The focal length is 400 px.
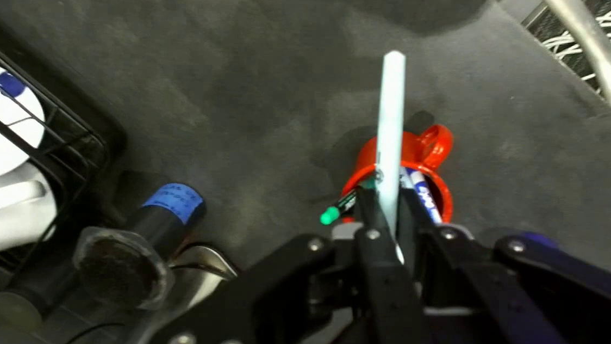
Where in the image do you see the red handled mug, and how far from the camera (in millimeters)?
[413,152], 339 millimeters

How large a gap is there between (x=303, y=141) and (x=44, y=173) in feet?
0.827

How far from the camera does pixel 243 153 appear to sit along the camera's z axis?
443 mm

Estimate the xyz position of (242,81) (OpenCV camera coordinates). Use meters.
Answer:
(-0.064, -0.091, 0.404)

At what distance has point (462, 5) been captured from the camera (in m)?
0.328

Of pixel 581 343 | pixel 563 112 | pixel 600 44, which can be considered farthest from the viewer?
pixel 600 44

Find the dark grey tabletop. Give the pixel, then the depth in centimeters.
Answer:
[239, 86], 40.7 centimeters

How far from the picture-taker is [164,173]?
1.576 feet

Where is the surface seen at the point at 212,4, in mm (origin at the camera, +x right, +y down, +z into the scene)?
(-86, -156, 375)

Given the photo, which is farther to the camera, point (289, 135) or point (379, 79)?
point (289, 135)

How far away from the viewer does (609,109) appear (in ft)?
1.110

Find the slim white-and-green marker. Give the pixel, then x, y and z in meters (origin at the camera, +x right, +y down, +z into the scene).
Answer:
(391, 114), at (0.036, -0.024, 0.164)

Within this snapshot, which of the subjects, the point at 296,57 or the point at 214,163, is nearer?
the point at 296,57

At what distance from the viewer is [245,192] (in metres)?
0.466

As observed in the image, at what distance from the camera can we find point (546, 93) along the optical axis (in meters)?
0.344

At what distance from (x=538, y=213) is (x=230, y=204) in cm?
33.6

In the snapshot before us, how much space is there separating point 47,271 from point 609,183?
564mm

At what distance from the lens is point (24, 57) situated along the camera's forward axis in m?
0.427

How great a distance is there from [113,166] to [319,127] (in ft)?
0.866

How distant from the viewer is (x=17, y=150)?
0.388 metres

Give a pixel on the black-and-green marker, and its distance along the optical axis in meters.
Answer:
[344,204], 0.317 meters
